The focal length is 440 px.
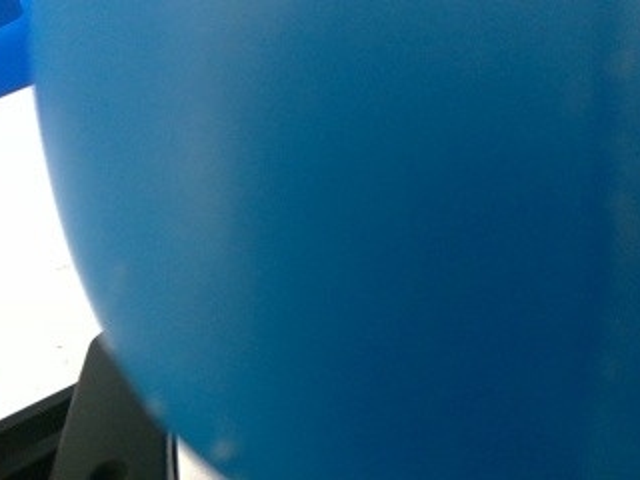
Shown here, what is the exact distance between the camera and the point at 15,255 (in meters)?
0.213

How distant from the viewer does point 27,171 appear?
0.853 feet

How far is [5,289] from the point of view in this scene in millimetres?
199

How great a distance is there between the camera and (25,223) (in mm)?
229

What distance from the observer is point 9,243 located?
0.718 feet

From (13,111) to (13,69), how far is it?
36mm

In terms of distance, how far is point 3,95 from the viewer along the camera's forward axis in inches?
12.59

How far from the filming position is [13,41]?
308 millimetres

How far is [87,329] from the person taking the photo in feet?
0.604

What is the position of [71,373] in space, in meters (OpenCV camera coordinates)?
(-0.101, 0.054, 0.170)

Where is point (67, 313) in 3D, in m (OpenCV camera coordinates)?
(-0.114, 0.033, 0.190)

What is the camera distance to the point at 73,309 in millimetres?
191

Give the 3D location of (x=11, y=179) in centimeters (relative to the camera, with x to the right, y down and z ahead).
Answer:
(-18.9, -3.7, 25.4)
